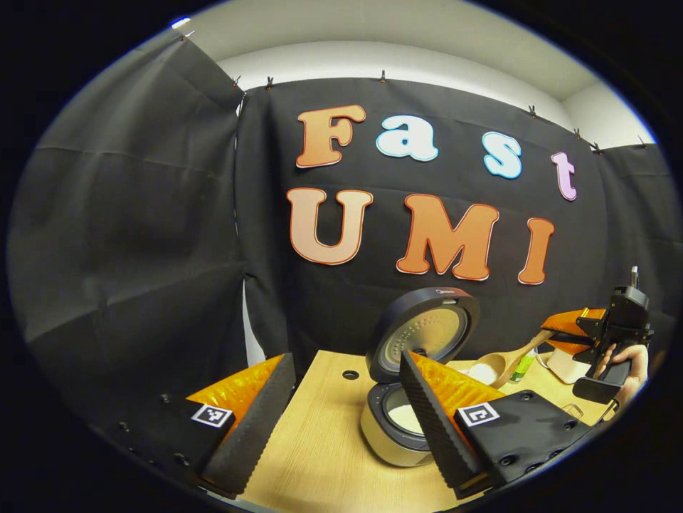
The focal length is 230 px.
1. Depth-wise, the point at column 357, row 102 or the raised lid at column 425, row 331: which comes first? Answer in JSON.
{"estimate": "raised lid at column 425, row 331"}
2. At what distance from the camera does the point at column 277, row 291 appear, in centimeters? A rough figure will do. Answer in JSON.
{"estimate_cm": 101}
3. Depth of the point at column 266, row 295 from the viewer, in centimeters? A rough figure will do. Answer in JSON.
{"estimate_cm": 100}
4. So how far is the raised lid at column 425, row 331 from the point at column 326, row 272, in centimeters? A rough figure will do. Answer in JSON.
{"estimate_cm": 54}
